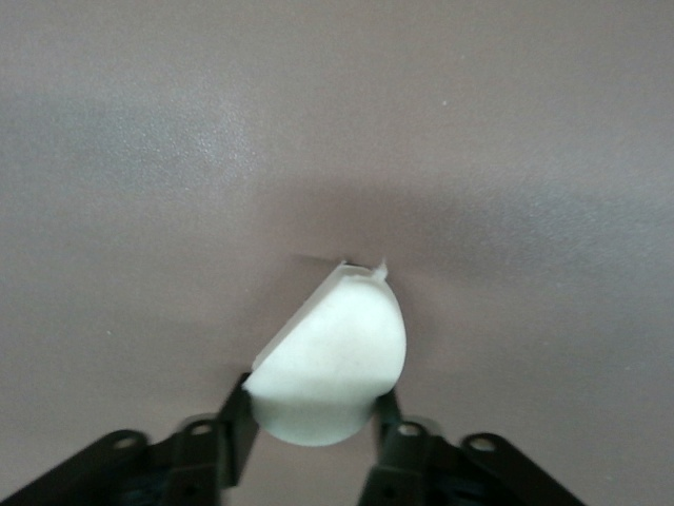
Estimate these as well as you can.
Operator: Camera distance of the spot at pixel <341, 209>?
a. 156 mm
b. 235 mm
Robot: a. 156 mm
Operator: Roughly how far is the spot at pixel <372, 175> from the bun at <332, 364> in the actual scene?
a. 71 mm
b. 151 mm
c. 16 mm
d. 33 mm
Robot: a. 71 mm
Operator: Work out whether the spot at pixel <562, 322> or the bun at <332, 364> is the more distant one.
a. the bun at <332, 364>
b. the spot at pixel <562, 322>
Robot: b. the spot at pixel <562, 322>
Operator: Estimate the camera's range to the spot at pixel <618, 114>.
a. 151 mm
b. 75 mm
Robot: a. 151 mm
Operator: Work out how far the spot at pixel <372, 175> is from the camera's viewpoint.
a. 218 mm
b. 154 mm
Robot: b. 154 mm
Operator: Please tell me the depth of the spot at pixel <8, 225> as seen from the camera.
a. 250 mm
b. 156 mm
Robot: b. 156 mm
